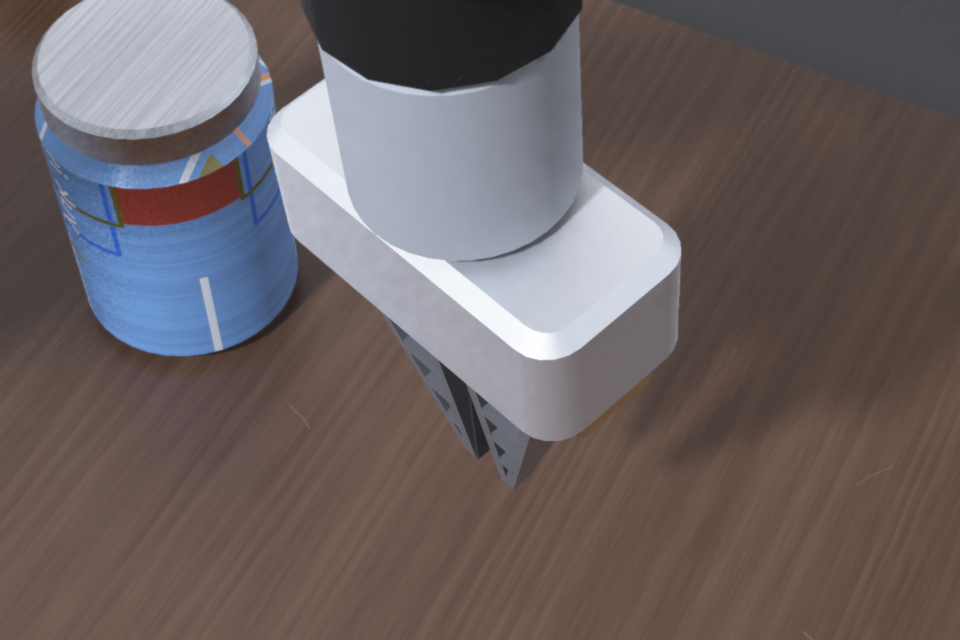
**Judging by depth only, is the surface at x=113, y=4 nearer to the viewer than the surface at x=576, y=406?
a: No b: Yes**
a

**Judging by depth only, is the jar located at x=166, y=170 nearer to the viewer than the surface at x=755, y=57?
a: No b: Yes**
b

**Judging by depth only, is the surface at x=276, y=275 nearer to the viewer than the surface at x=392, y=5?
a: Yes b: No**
b

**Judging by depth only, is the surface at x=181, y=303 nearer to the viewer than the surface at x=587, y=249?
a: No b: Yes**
a

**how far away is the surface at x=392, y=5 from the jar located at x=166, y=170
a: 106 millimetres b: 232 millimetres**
b

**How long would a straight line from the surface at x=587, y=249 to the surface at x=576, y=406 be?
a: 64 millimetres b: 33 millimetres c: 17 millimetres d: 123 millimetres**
b

